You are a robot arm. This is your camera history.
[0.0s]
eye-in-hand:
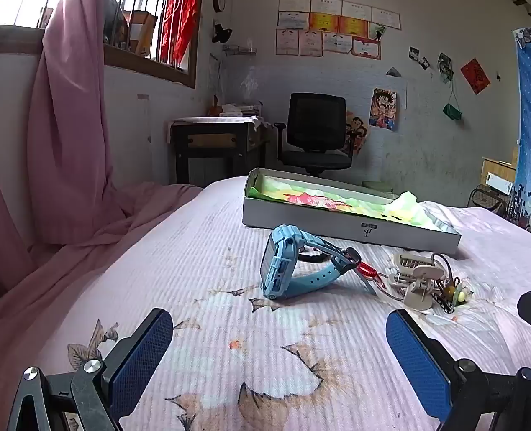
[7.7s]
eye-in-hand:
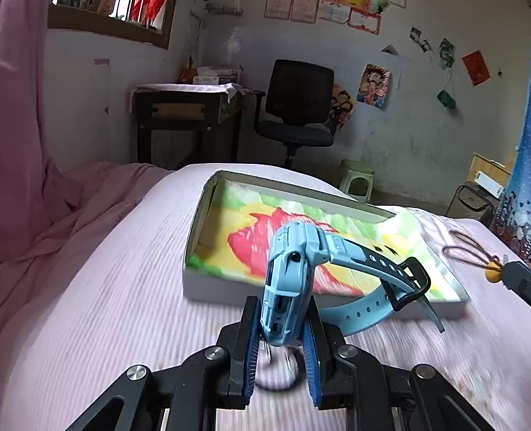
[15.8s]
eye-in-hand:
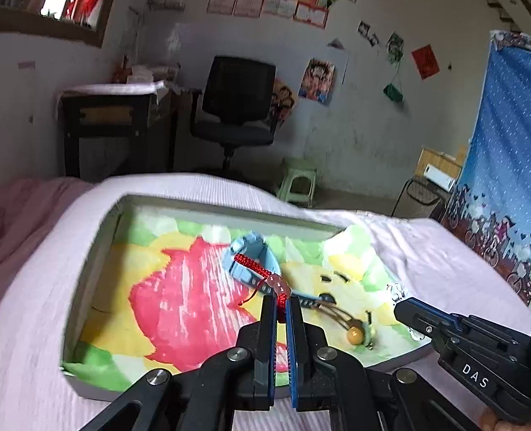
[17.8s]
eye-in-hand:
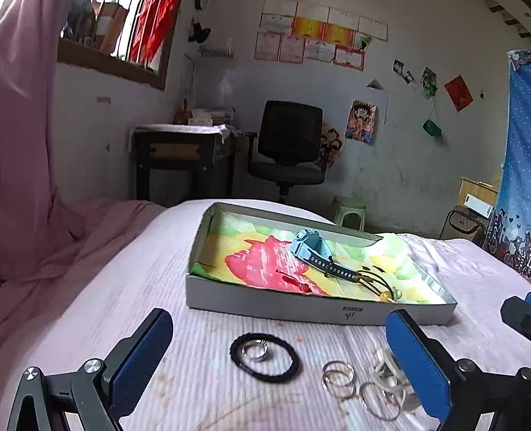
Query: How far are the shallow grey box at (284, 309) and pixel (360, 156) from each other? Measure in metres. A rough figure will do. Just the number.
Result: 2.2
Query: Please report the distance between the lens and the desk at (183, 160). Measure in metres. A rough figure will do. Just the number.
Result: 1.0
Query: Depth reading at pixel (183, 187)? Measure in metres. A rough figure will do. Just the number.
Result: 1.9
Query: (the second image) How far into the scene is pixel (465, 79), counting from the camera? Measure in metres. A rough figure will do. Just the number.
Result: 1.7
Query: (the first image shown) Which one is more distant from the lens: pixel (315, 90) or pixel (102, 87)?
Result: pixel (315, 90)
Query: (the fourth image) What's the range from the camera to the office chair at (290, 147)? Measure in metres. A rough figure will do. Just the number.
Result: 1.9
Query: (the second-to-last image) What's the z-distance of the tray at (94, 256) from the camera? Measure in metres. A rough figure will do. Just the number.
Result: 0.2
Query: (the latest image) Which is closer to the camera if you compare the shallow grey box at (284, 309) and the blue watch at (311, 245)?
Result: shallow grey box
